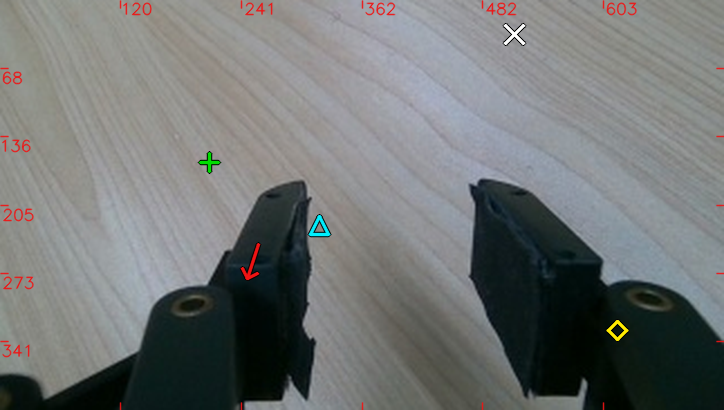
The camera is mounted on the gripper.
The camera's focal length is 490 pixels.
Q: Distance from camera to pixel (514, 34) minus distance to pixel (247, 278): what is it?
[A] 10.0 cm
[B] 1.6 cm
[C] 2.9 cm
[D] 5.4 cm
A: [A]
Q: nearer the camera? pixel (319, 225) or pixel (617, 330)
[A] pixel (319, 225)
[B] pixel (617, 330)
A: [B]
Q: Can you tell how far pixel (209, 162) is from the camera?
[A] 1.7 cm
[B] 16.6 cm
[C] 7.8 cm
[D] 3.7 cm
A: [B]
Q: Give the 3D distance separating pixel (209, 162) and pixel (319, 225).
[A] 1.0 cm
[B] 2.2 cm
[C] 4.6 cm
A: [C]
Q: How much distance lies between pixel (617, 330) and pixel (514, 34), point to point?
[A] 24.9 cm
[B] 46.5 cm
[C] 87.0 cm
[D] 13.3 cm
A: [D]
